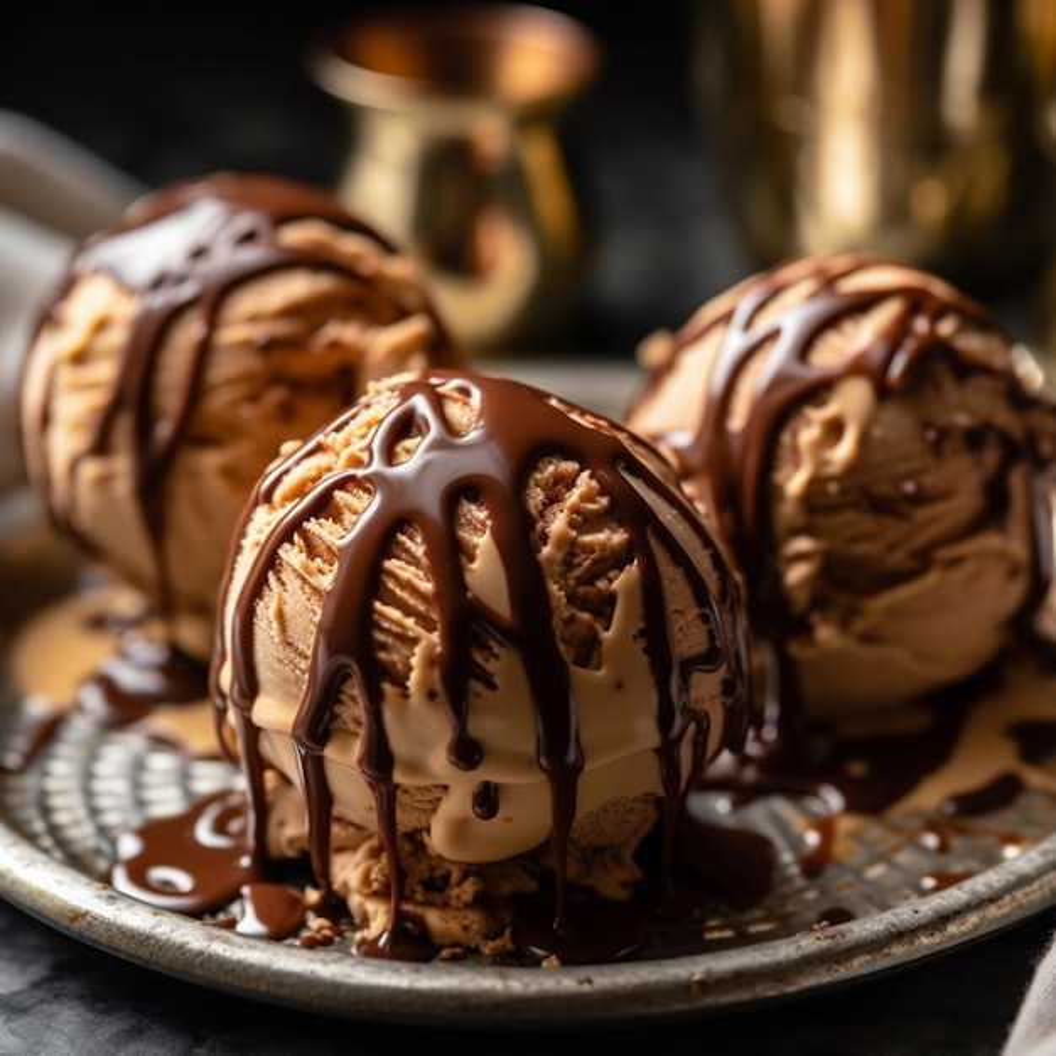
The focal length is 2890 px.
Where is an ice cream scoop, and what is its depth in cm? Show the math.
Location: (473, 653)
Opposite edges: (447, 942), (498, 380)
Size in the image = sqrt((498 - 447)^2 + (942 - 380)^2) = 564 px
True size ≈ 6.4 cm
Depth = focal length * true size / size in the image = 2890 * 6.4 / 564 = 32.8 cm
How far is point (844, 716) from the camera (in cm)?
38.3
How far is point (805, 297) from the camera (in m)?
0.376
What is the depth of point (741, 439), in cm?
36.9
